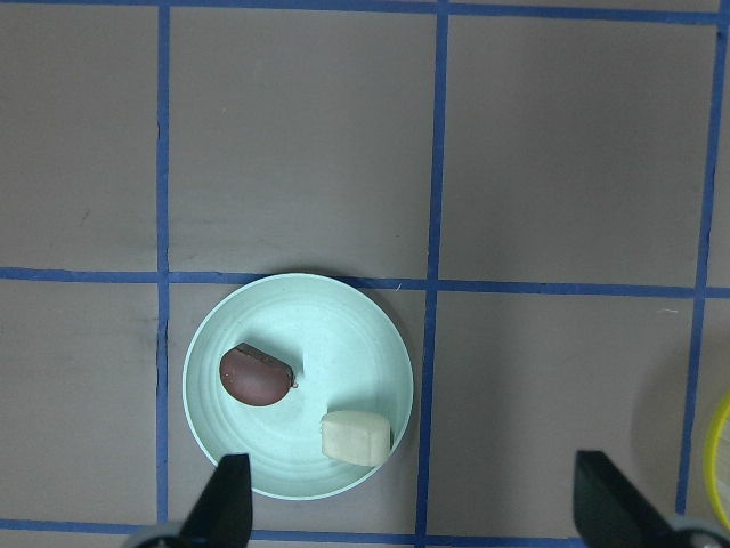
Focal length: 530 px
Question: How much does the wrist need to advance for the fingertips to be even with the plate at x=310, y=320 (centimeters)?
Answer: About 31.6 centimetres along the axis.

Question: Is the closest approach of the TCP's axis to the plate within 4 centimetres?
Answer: no

